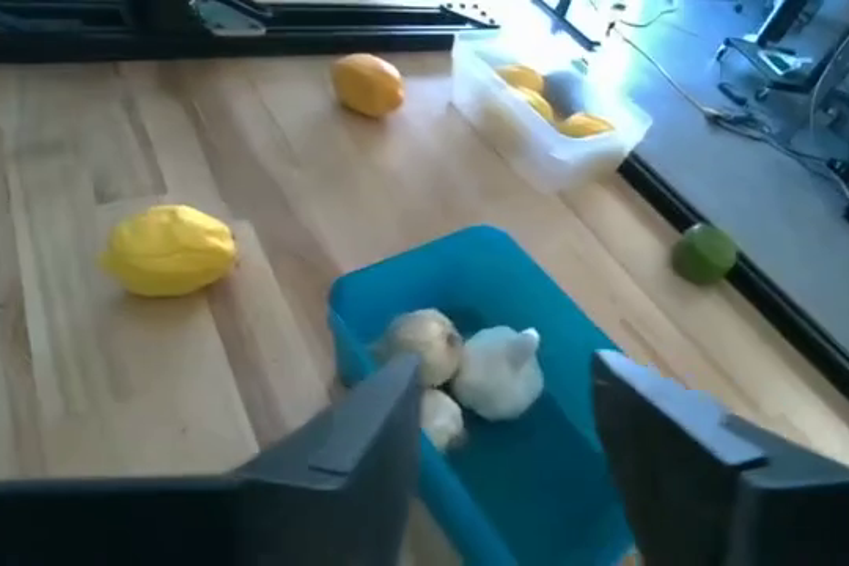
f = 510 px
[request] State the lateral offset of the teal basket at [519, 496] with respect to the gripper tips. Give it in centimetres.
[reply] right by 1.7 cm
[request] In order to align with the yellow lemon at [170, 249], should the arm translate left or right?
[reply] left
[request] Report fingertip-to-green fruit range. Give it in centimetres.
[reply] 37.0 cm
[request] Report the depth value at the yellow lemon at [170, 249]. Give it in centimetres.
[reply] 28.4 cm
